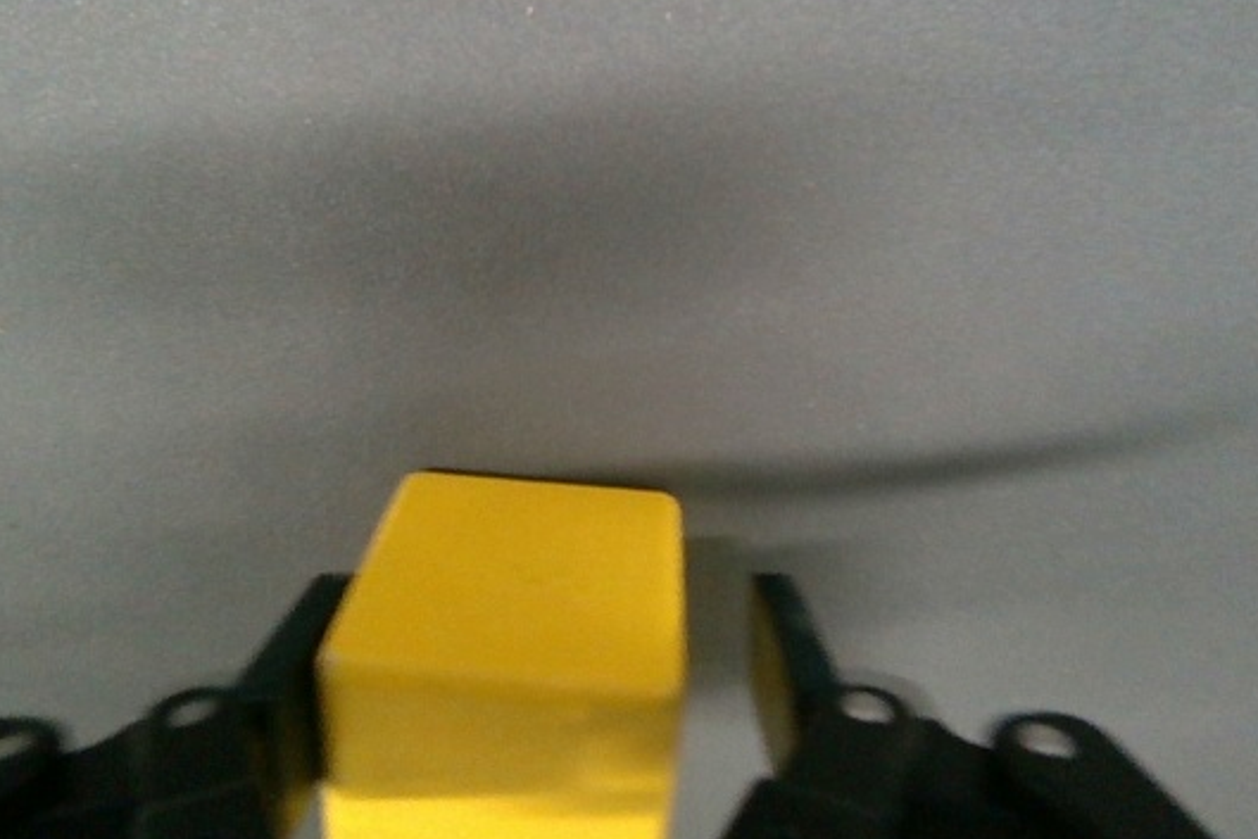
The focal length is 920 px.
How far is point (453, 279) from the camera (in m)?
0.15
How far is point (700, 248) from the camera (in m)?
0.15
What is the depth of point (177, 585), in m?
0.18
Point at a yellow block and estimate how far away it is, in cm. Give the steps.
Position in the image: (502, 654)
Endpoints: (317, 670), (683, 670)
Apparent span = 683 - 317 = 366 px
True span: about 4.7 cm
Depth = focal length * true span / apparent span = 920 * 4.7 / 366 = 11.8 cm
